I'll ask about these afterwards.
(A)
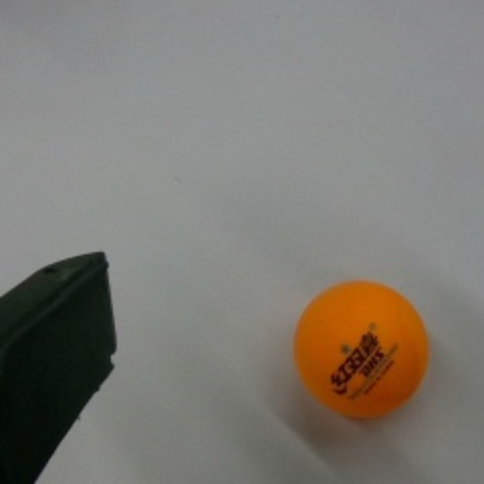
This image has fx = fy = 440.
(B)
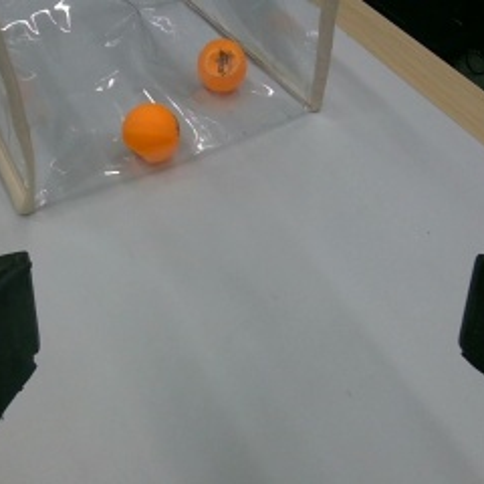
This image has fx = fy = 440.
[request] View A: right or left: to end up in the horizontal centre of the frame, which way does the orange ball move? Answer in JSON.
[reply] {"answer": "left"}
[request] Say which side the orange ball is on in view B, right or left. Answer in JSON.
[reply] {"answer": "left"}
